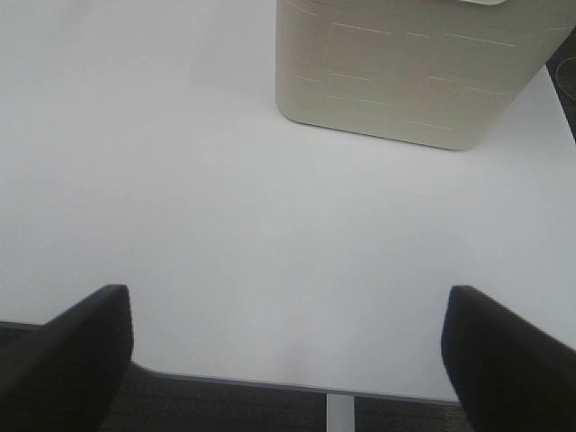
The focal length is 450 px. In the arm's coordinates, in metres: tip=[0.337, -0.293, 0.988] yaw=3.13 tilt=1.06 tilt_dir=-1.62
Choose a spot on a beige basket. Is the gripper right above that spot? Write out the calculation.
Beige basket: pixel (405, 72)
Going straight down, the gripper lands: below the image
Gap right in the image ~ 0.105 m
Gap up in the image ~ 0.256 m
Image right, in the arm's axes = (cos(yaw), sin(yaw)) = (cos(3.13), sin(3.13)) = (-1.000, 0.012)
Image up, in the arm's axes = (-sin(yaw), cos(yaw)) = (-0.012, -1.000)
Move = gap right * image right + gap up * image up = 0.105 * (-1.000, 0.012) + 0.256 * (-0.012, -1.000) = (-0.108, -0.255) m
Target = tip + move = (0.337, -0.293) + (-0.108, -0.255) = (0.229, -0.548) m
Distance to move = sqrt((-0.108)**2 + (-0.255)**2) = 0.277 m
Lined up (within 0.02 m)? 0.277 >= 0.02, so no
